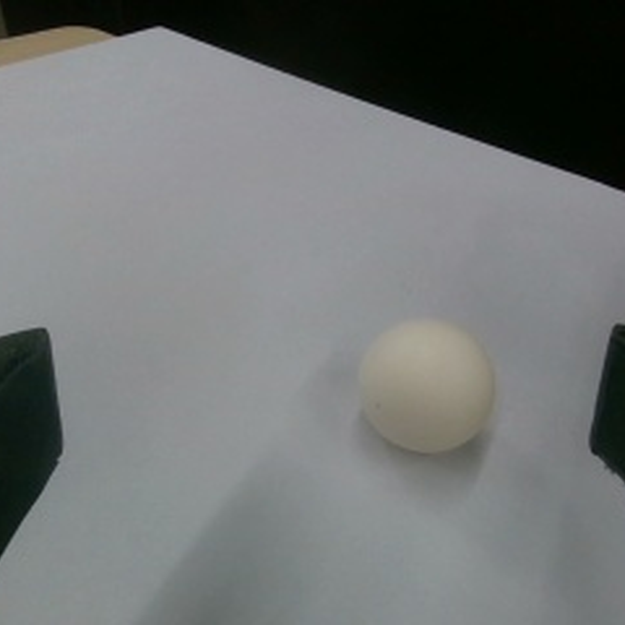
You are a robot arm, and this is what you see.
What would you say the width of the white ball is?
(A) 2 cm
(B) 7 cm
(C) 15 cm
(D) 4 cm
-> D
